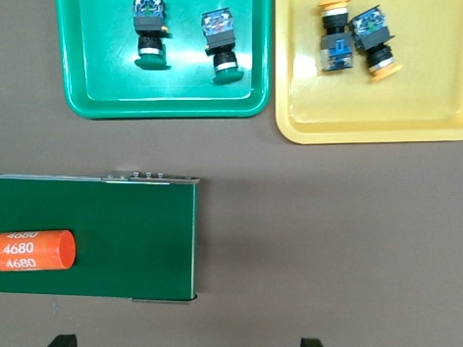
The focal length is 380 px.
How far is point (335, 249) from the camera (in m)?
0.54
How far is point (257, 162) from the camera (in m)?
0.51
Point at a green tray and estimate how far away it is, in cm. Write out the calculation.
Location: (104, 84)
Opposite edges: (60, 45), (271, 45)
Size in pixels = 271 - 60 = 211 px
Physical size: about 25.3 cm
Distance from the camera = focal length * physical size / size in pixels = 380 * 25.3 / 211 = 45.6 cm
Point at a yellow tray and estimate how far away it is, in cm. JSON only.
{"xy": [446, 17], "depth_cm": 45.5}
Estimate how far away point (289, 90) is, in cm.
47.3
